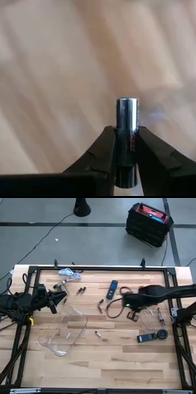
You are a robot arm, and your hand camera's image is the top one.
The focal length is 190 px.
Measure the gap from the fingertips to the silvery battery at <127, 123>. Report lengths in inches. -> That's about 0.6 inches.
